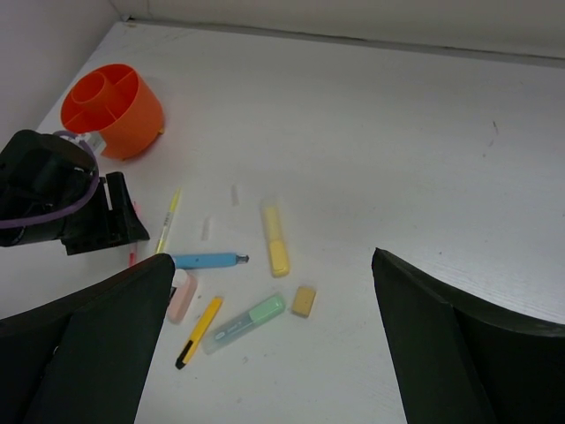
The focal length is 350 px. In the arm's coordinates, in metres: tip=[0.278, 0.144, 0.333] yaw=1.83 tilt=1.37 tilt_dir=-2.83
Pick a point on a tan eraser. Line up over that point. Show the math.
Tan eraser: at (305, 296)
Going straight down, the gripper lands at: (342, 348)
Gap right in the image ≈ -0.040 m
Gap up in the image ≈ 0.062 m
Image right, in the arm's axes = (cos(yaw), sin(yaw)) = (cos(1.83), sin(1.83)) = (-0.256, 0.967)
Image up, in the arm's axes = (-sin(yaw), cos(yaw)) = (-0.967, -0.256)
Move = gap right × image right + gap up × image up = -0.040 × (-0.256, 0.967) + 0.062 × (-0.967, -0.256) = (-0.050, -0.055) m
Target = tip + move = (0.278, 0.144) + (-0.050, -0.055) = (0.228, 0.089) m
Length of the move = √((-0.050)² + (-0.055)²) = 0.074 m
Lined up before moving (within 0.02 m)? 0.074 ≥ 0.02, so no
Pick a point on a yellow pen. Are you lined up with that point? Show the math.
Yellow pen: at (214, 305)
Going straight down, the gripper lands at: (342, 348)
Gap right in the image ≈ -0.163 m
Gap up in the image ≈ 0.059 m
Image right, in the arm's axes = (cos(yaw), sin(yaw)) = (cos(1.83), sin(1.83)) = (-0.256, 0.967)
Image up, in the arm's axes = (-sin(yaw), cos(yaw)) = (-0.967, -0.256)
Move = gap right × image right + gap up × image up = -0.163 × (-0.256, 0.967) + 0.059 × (-0.967, -0.256) = (-0.015, -0.173) m
Target = tip + move = (0.278, 0.144) + (-0.015, -0.173) = (0.263, -0.029) m
Length of the move = √((-0.015)² + (-0.173)²) = 0.174 m
Lined up (within 0.02 m)? 0.174 ≥ 0.02, so no
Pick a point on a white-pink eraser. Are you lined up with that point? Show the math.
White-pink eraser: at (183, 295)
Going straight down, the gripper lands at: (342, 348)
Gap right in the image ≈ -0.205 m
Gap up in the image ≈ 0.071 m
Image right, in the arm's axes = (cos(yaw), sin(yaw)) = (cos(1.83), sin(1.83)) = (-0.256, 0.967)
Image up, in the arm's axes = (-sin(yaw), cos(yaw)) = (-0.967, -0.256)
Move = gap right × image right + gap up × image up = -0.205 × (-0.256, 0.967) + 0.071 × (-0.967, -0.256) = (-0.016, -0.216) m
Target = tip + move = (0.278, 0.144) + (-0.016, -0.216) = (0.262, -0.072) m
Length of the move = √((-0.016)² + (-0.216)²) = 0.217 m
Lined up (within 0.02 m)? 0.217 ≥ 0.02, so no
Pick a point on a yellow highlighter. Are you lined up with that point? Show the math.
Yellow highlighter: at (271, 220)
Going straight down, the gripper lands at: (342, 348)
Gap right in the image ≈ -0.085 m
Gap up in the image ≈ 0.174 m
Image right, in the arm's axes = (cos(yaw), sin(yaw)) = (cos(1.83), sin(1.83)) = (-0.256, 0.967)
Image up, in the arm's axes = (-sin(yaw), cos(yaw)) = (-0.967, -0.256)
Move = gap right × image right + gap up × image up = -0.085 × (-0.256, 0.967) + 0.174 × (-0.967, -0.256) = (-0.146, -0.127) m
Target = tip + move = (0.278, 0.144) + (-0.146, -0.127) = (0.132, 0.017) m
Length of the move = √((-0.146)² + (-0.127)²) = 0.194 m
Lined up (within 0.02 m)? 0.194 ≥ 0.02, so no
